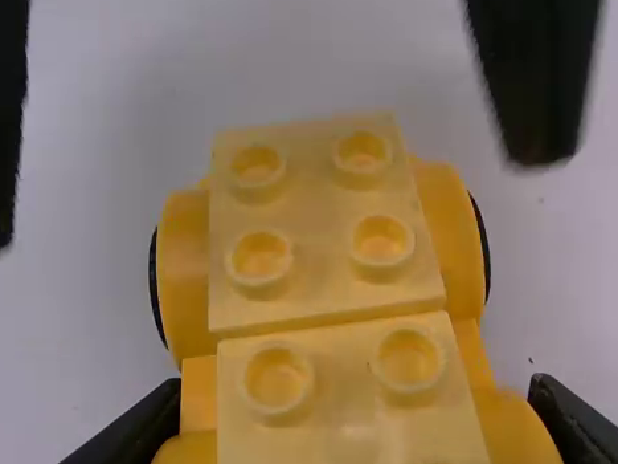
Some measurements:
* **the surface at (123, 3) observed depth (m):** 0.191
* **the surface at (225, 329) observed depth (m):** 0.073
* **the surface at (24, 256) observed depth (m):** 0.132
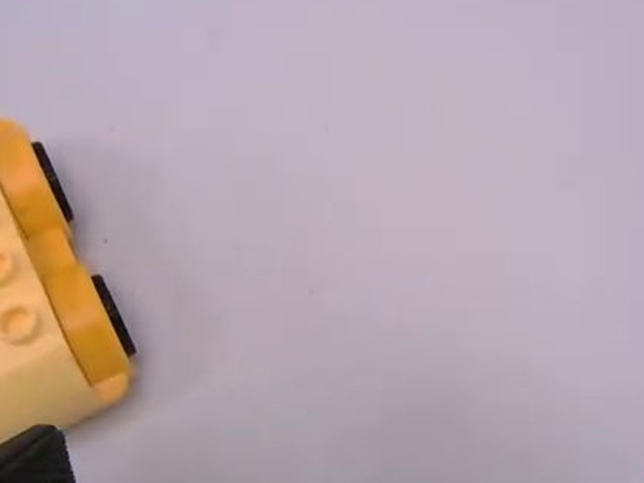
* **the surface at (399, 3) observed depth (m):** 0.271
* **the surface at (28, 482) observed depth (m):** 0.087
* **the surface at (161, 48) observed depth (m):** 0.239
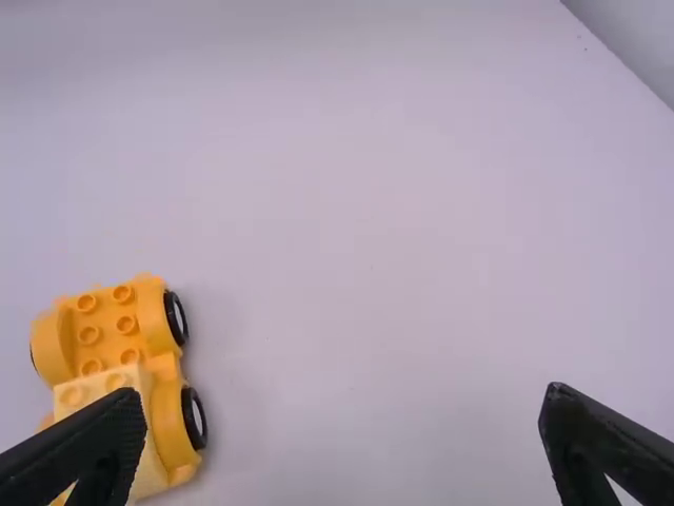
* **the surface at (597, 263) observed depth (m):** 0.244
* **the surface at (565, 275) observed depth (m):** 0.239
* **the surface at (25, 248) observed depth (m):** 0.228
